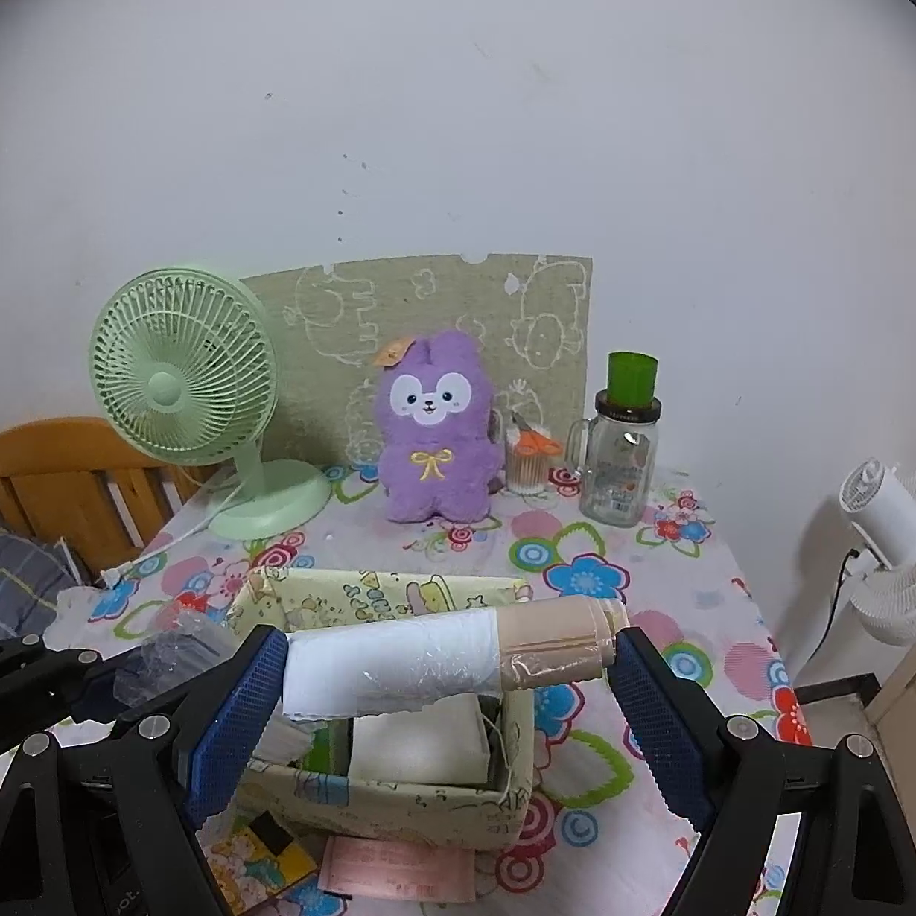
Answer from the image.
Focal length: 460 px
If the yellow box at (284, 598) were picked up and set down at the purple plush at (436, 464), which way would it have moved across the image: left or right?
right
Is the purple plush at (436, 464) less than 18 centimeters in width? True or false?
true
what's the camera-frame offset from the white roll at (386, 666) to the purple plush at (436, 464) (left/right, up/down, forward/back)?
right by 0.3 centimeters, up by 8.7 centimeters and forward by 38.4 centimeters
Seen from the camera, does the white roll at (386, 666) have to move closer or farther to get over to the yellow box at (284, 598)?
farther
